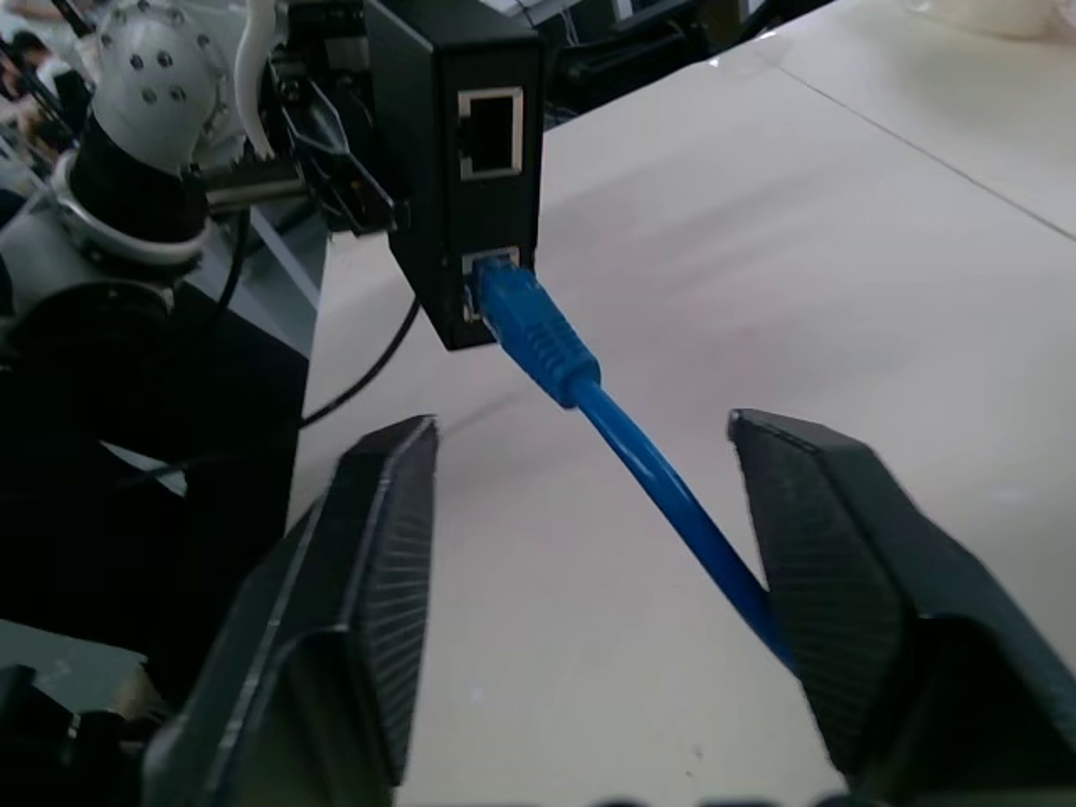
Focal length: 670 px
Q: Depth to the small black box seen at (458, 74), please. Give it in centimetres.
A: 11.3 centimetres
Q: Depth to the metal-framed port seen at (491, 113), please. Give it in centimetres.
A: 11.9 centimetres
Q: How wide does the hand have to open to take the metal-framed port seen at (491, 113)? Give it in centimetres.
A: 1.2 centimetres
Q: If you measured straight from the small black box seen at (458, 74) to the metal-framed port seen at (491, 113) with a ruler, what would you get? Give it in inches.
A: 0.4 inches
